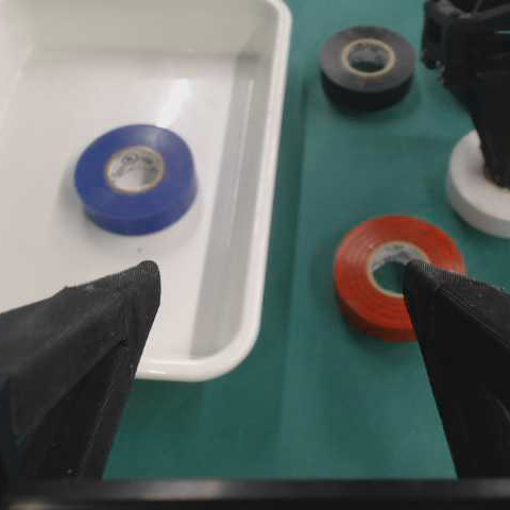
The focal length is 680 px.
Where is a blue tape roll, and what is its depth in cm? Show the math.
Location: (136, 180)
Edge pixels: (82, 198), (193, 161)
Size in the image = sqrt((193 - 82)**2 + (198 - 161)**2) = 117 px
Physical size ~ 7.1 cm
Distance = focal length * physical size / size in the image = 680 * 7.1 / 117 = 41.3 cm
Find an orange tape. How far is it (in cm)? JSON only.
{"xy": [384, 239], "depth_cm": 39.2}
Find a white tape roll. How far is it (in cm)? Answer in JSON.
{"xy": [499, 211], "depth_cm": 40.0}
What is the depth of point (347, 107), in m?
0.472
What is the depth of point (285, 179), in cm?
44.1
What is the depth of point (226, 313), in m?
0.387
